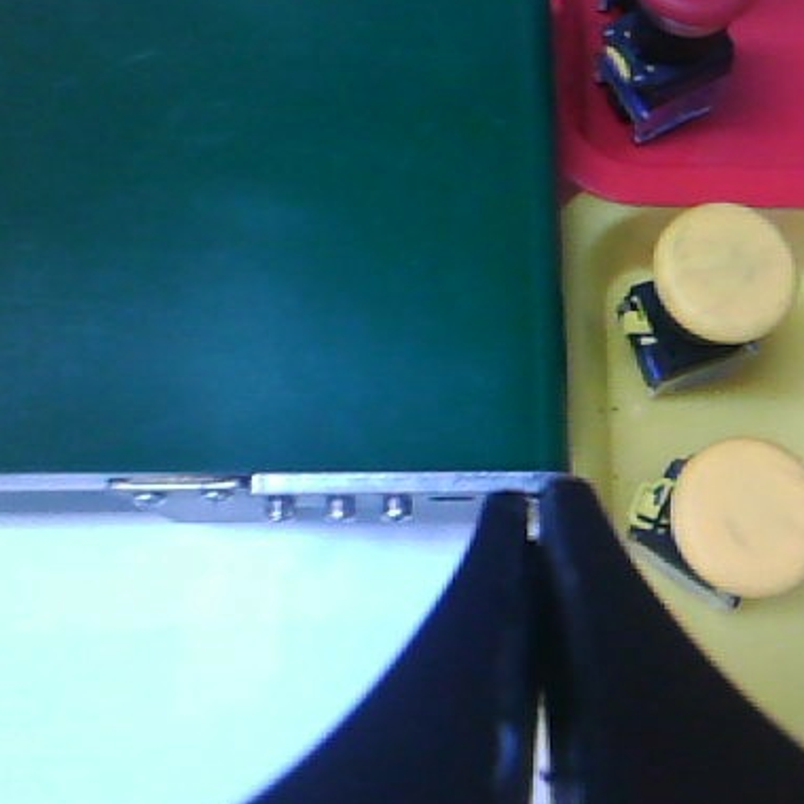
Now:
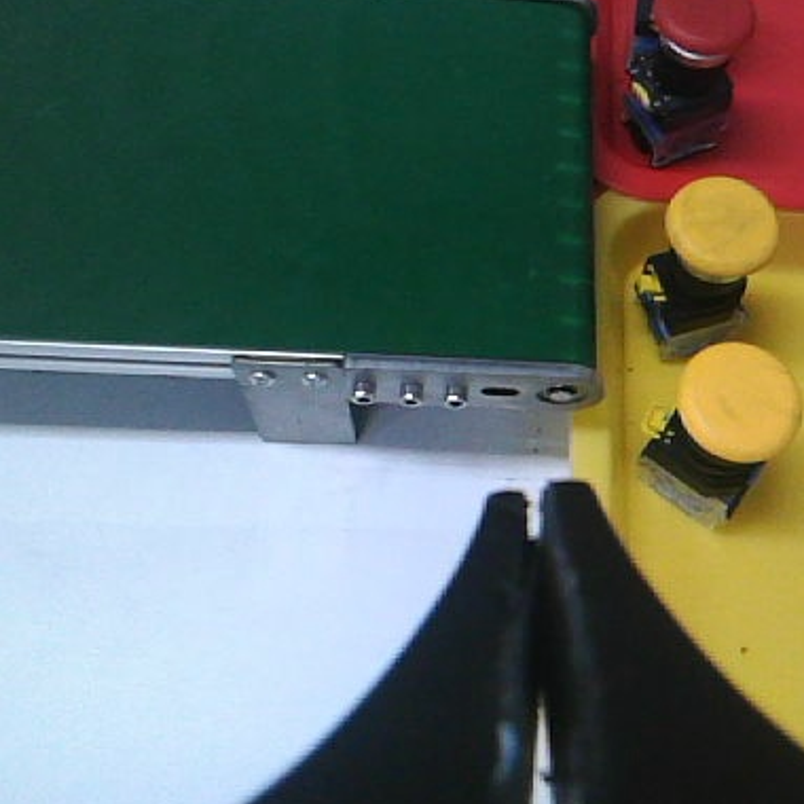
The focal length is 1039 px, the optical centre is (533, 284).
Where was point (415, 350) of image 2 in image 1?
[341, 464]
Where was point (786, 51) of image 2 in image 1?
out of view
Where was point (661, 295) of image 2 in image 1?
[650, 336]
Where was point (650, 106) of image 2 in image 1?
[630, 80]
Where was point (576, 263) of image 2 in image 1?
[541, 328]
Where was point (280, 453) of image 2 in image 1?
[195, 538]
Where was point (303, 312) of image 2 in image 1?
[193, 420]
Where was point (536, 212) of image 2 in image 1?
[488, 260]
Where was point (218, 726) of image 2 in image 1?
out of view
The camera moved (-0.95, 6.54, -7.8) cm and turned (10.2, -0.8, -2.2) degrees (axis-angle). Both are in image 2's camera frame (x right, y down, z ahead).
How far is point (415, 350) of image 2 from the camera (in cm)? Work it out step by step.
Match in image 1: (341, 464)
Lens distortion: small
Without the rotation = (341, 464) rotated by (-10.2, 0.8, 2.2) degrees = (336, 654)
Parallax in y = 654 - 350 = 304 px
Pixels from centre = 654 - 284 = 370 px
Depth = (focal length × move down - pixels from centre × move ahead) / parallax = (1039 × 6.54 - 370 × (-7.8)) / 304 = (6795.06 - (-2886)) / 304 = 9681.06 / 304 = 31.8 cm
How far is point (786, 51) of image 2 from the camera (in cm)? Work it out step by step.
Match in image 1: out of view, so can't triangulate
Depth ≈ 47.3 cm
